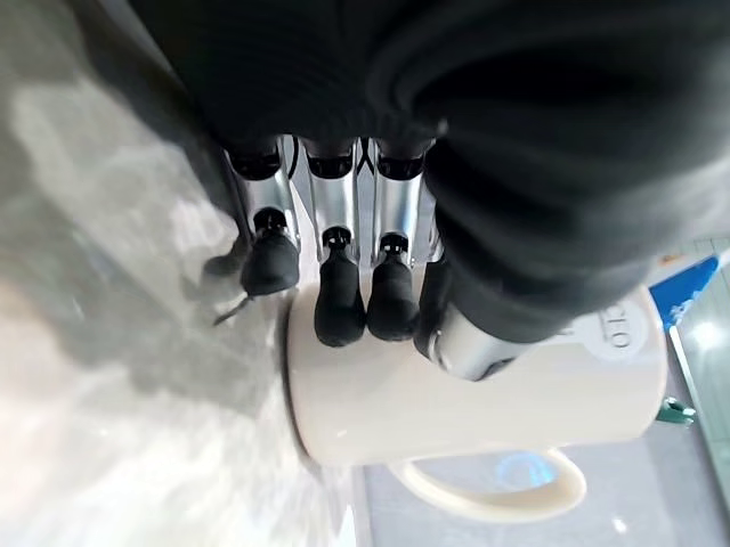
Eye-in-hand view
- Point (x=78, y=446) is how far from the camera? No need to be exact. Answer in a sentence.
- The camera's distance to point (x=78, y=446) comes out to 62 millimeters.
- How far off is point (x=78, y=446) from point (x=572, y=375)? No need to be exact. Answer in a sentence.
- The distance of point (x=572, y=375) from point (x=78, y=446) is about 150 millimeters.
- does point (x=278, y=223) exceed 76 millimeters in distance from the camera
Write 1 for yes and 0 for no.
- 1
